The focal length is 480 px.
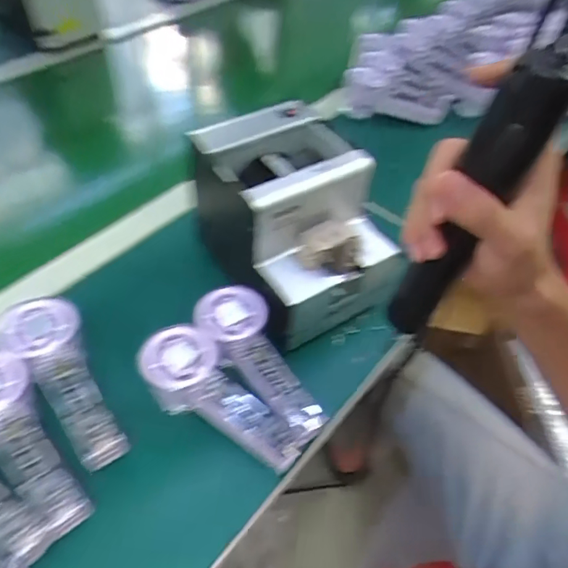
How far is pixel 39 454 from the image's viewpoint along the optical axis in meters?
0.358

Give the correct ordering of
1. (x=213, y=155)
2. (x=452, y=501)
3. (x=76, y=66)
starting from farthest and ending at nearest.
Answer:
(x=76, y=66) → (x=452, y=501) → (x=213, y=155)

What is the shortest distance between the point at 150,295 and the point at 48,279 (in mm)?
133

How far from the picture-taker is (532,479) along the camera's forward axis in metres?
0.581

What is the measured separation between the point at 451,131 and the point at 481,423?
462mm

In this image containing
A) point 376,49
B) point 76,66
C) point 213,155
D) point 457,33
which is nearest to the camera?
point 213,155

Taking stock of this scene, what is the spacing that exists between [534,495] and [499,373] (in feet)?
2.367

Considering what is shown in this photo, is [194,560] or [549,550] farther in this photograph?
[549,550]

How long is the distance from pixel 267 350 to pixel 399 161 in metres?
0.493

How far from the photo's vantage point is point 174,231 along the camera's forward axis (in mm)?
523

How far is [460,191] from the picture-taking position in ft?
0.801

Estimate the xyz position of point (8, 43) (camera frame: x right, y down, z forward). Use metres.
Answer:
(-0.520, -0.453, 0.912)

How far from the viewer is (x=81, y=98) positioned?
1.091m

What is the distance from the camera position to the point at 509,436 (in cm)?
61.1

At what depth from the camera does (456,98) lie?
761mm

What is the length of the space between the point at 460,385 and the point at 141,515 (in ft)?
1.465

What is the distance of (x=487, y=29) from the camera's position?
86.9 cm

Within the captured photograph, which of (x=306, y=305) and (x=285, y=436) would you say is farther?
(x=306, y=305)

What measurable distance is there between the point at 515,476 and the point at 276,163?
471mm

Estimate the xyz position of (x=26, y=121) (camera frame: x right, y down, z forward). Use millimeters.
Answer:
(-778, -490, 1464)

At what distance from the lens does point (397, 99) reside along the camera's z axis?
74.1 centimetres

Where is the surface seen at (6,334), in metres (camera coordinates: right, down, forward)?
(-0.228, 0.041, 0.397)

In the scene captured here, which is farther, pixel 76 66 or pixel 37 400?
pixel 76 66
